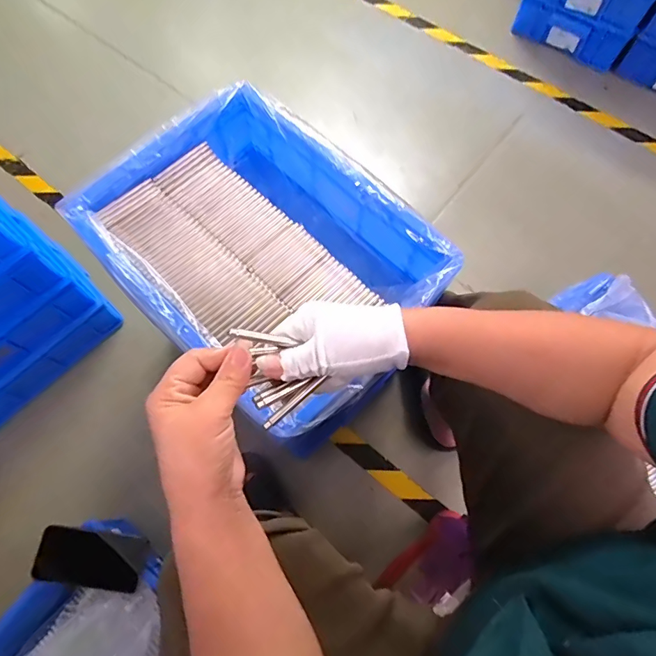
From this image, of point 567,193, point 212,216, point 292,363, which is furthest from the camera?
point 567,193

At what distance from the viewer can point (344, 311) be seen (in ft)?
1.119

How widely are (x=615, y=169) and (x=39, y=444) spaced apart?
1.407 metres

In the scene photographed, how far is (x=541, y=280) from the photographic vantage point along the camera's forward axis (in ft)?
3.612

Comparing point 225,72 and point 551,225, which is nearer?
point 551,225

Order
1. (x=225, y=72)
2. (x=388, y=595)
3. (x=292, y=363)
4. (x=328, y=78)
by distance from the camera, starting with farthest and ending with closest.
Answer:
(x=225, y=72) > (x=328, y=78) > (x=388, y=595) > (x=292, y=363)

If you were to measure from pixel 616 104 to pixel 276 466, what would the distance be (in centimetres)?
124.3

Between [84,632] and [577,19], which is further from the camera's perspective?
[577,19]

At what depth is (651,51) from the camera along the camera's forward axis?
104.9cm

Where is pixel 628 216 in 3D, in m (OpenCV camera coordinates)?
(0.721, -0.266, 1.046)

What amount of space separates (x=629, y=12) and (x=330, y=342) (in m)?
1.220

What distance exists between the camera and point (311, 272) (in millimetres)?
564

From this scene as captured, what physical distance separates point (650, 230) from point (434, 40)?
726 mm

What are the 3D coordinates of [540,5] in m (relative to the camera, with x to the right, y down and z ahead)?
(0.535, -0.812, 1.100)

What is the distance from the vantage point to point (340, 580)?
41.2 centimetres

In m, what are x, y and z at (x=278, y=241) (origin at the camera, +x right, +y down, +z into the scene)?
(-0.065, -0.115, 0.581)

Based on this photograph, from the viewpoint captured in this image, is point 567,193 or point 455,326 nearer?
point 455,326

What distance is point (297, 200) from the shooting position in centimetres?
67.8

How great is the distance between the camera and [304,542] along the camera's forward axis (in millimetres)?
411

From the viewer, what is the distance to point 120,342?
0.910m

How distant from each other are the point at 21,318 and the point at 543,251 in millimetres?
1116

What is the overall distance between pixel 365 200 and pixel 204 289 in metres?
0.230

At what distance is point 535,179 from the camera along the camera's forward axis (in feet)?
3.466
